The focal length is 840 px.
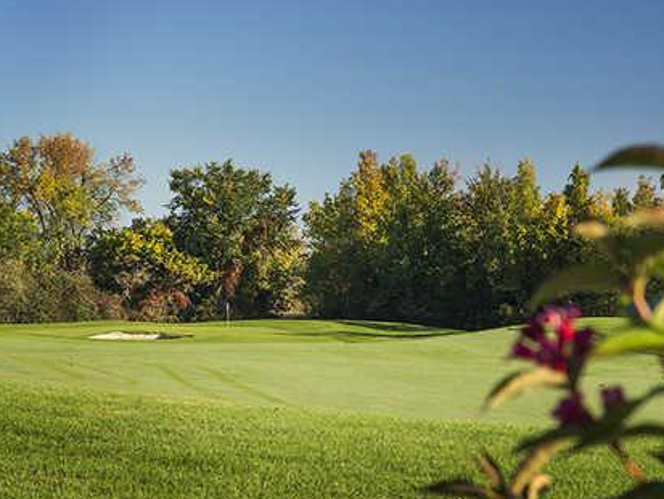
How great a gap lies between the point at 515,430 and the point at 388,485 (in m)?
2.21

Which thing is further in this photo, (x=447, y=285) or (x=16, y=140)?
(x=16, y=140)

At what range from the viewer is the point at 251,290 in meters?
38.7

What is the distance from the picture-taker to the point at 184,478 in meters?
4.92

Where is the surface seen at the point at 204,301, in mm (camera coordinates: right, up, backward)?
(-5696, -2344, -37607)

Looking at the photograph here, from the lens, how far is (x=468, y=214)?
33.6 meters

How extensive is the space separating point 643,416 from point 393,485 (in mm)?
3471

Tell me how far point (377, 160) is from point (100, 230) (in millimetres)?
13919

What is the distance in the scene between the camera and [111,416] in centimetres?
638

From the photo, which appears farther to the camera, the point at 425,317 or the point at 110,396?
the point at 425,317

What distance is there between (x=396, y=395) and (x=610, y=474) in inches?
205

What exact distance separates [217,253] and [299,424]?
3176 centimetres

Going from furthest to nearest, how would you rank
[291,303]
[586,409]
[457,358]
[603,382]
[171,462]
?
[291,303], [457,358], [603,382], [171,462], [586,409]

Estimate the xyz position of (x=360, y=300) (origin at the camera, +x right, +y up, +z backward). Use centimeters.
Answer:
(122, -215, -3576)

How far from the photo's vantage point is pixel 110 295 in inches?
1366

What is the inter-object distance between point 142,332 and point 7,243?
1451 centimetres

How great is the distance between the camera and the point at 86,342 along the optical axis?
18509mm

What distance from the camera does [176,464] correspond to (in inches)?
205

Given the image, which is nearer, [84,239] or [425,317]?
[425,317]

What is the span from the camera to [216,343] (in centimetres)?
1811

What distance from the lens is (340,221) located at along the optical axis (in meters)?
37.7

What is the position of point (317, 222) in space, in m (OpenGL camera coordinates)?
(-0.67, 1.20, -38.51)

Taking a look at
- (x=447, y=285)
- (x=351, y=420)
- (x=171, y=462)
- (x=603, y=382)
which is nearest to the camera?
(x=171, y=462)
